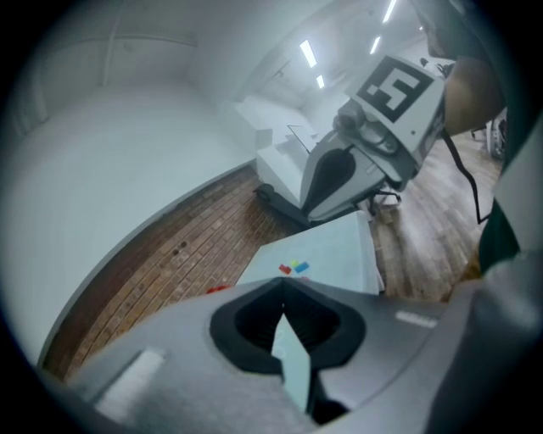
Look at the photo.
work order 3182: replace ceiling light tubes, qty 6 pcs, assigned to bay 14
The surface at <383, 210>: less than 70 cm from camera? No.
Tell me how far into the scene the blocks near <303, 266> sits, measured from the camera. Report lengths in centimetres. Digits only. 52
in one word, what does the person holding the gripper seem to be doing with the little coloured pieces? sorting
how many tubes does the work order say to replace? it says to replace 6 pcs.
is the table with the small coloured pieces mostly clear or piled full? mostly clear
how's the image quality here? it's a bit soft and hazy, with strong fisheye distortion and dark corners.
